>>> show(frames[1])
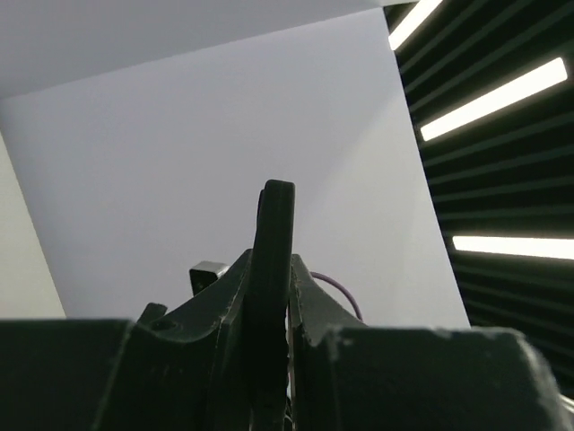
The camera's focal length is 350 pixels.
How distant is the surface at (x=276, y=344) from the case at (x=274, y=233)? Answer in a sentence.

I'd say 0.03 m.

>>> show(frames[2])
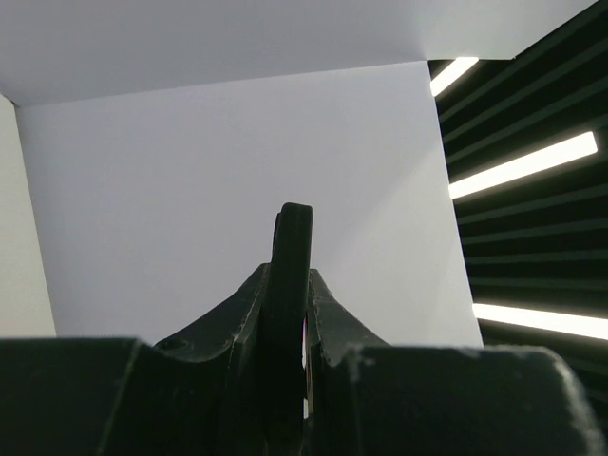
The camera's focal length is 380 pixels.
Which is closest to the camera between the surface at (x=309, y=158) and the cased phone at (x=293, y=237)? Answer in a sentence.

That would be the cased phone at (x=293, y=237).

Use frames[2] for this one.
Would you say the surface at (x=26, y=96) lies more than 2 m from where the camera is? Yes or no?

No.

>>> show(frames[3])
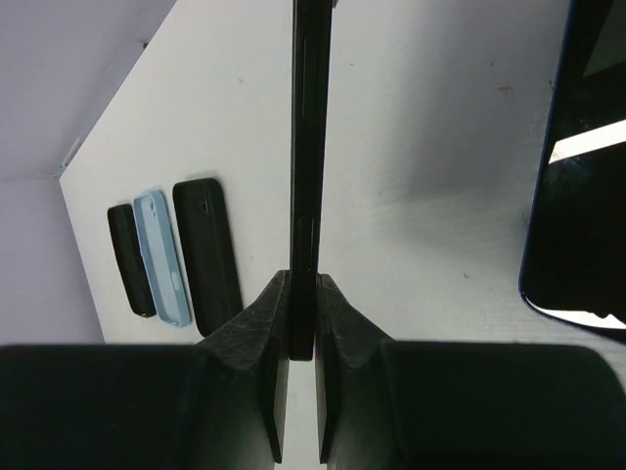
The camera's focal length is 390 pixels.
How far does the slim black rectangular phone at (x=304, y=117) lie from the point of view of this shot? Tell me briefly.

Roughly 0.10 m.

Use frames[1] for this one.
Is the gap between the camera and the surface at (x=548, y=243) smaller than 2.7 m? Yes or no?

Yes.

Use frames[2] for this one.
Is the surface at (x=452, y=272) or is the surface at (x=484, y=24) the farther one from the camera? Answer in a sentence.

The surface at (x=452, y=272) lies farther out.

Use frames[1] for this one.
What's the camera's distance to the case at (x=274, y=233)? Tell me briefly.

0.11 m from the camera.

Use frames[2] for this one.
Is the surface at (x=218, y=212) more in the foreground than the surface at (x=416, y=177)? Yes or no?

Yes.

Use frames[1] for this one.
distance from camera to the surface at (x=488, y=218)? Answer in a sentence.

Its depth is about 2.50 m.

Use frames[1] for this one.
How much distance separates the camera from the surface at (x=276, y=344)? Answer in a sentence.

It's about 0.10 m away.

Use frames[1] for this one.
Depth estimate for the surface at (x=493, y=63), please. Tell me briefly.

Maybe 2.01 m.

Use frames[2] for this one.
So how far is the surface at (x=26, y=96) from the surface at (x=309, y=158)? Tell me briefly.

Around 0.58 m.

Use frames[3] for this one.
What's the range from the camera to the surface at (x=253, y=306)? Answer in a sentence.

I'd say 0.10 m.

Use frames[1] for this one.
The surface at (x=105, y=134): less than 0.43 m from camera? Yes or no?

No.

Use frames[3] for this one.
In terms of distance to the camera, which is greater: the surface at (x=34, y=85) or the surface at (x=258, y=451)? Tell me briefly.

Probably the surface at (x=34, y=85).

